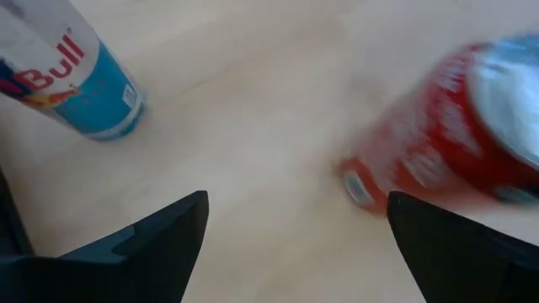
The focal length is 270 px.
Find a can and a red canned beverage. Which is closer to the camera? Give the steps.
Can: pixel (64, 76), depth: about 12.7 cm
Red canned beverage: pixel (483, 141), depth: about 8.2 cm
Comparison: 8.2 < 12.7
Closer: red canned beverage
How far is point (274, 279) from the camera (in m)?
0.180
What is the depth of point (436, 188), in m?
0.111
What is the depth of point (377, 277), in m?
0.183
